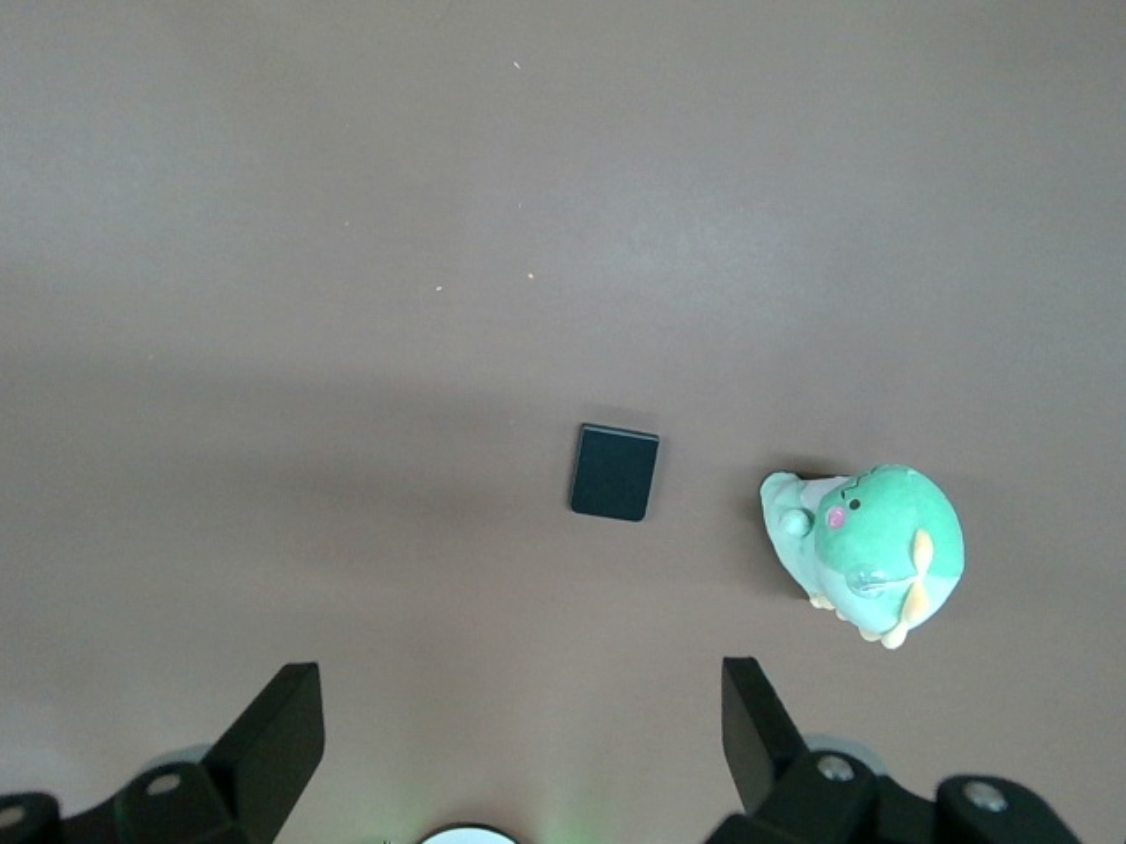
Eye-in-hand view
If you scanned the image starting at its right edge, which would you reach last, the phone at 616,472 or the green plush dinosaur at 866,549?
The phone

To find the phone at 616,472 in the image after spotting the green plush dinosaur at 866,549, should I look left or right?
Left

